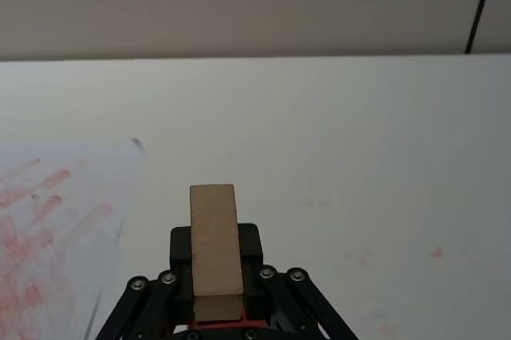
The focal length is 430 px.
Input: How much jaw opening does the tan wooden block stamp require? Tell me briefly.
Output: Probably around 0.6 in.
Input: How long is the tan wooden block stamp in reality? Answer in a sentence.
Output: It's about 1.9 in long.
